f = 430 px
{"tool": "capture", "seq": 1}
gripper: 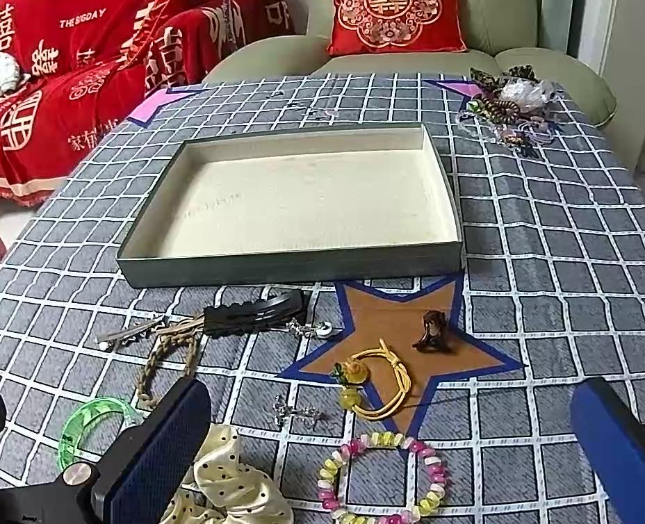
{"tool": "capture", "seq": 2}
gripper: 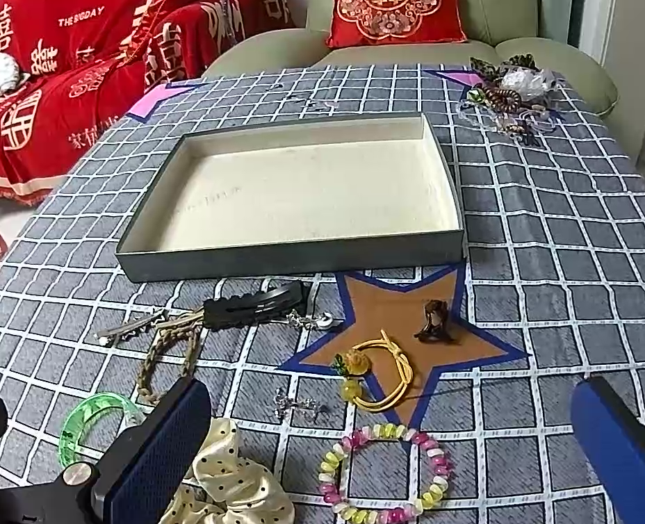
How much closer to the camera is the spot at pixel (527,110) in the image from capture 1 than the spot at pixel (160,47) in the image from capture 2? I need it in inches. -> 20.6 inches
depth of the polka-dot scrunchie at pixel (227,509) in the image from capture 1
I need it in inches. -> 7.9 inches
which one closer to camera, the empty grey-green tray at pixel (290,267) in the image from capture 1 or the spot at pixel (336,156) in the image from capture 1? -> the empty grey-green tray at pixel (290,267) in the image from capture 1
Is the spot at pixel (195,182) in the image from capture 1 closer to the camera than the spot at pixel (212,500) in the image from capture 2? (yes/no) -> no
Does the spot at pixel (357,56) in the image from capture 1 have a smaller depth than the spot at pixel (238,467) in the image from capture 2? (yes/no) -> no
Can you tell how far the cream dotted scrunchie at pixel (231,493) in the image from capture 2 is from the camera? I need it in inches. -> 7.8 inches
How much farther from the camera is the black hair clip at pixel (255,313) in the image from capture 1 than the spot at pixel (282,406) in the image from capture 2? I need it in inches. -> 2.4 inches
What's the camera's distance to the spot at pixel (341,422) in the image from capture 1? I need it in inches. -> 10.1 inches
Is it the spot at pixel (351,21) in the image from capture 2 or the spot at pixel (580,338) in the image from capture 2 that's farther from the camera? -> the spot at pixel (351,21) in the image from capture 2
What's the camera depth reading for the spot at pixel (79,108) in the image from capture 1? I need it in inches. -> 47.7 inches
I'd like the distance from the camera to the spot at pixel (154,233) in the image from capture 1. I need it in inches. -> 16.1 inches
